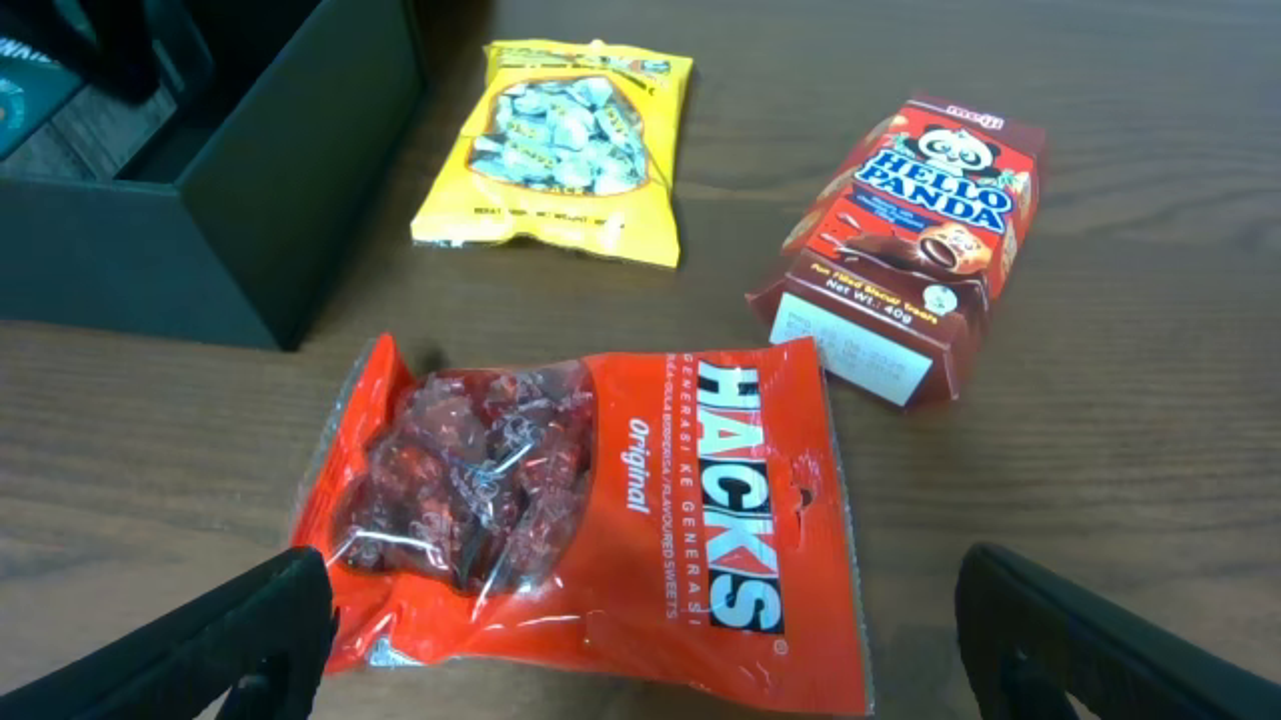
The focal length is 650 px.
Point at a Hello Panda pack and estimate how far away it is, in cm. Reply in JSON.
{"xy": [905, 241], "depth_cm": 23.3}
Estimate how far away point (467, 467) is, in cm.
18.5
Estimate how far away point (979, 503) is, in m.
0.219
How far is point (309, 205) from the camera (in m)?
0.249
